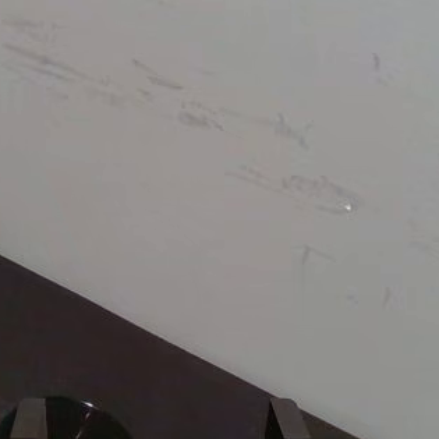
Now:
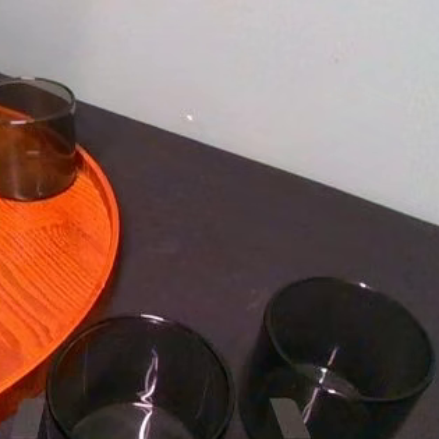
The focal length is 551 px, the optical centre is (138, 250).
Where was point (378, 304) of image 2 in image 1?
[102, 424]
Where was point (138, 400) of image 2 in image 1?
out of view
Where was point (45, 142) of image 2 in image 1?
out of view
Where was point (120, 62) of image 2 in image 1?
out of view
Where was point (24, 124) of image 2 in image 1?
out of view
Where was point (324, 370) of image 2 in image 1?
out of view
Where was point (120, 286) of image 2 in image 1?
out of view
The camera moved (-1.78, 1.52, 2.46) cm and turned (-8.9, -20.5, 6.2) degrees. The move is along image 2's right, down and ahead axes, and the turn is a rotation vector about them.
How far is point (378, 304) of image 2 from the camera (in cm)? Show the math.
In image 1: (102, 424)
Lens distortion: small
Corrected for the turn = (102, 424) rotated by (8.9, 20.5, -6.2) degrees = (317, 331)
Disparity in x = 317 - 378 = -61 px
Pixels from centre = 317 - 138 = 179 px
Depth = (focal length * move right - pixels from centre * move ahead) / disparity = (551 * (-1.78) - 179 * 2.46) / (-61) = (-980.78 - 440.34) / (-61) = -1421.12 / (-61) = 23.3 cm
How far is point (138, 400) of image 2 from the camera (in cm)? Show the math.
In image 1: out of view, so can't triangulate
Depth ~ 24.6 cm
